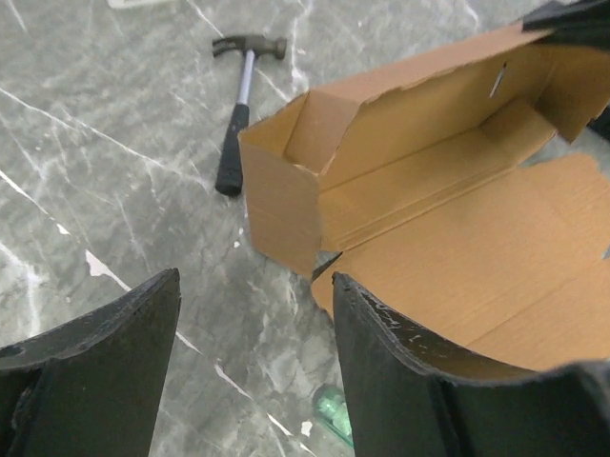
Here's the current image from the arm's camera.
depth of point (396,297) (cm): 27.6
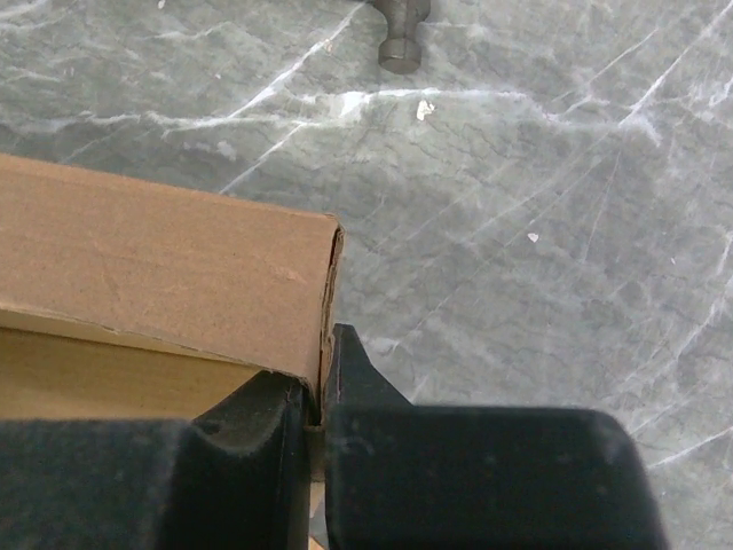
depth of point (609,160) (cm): 23.8
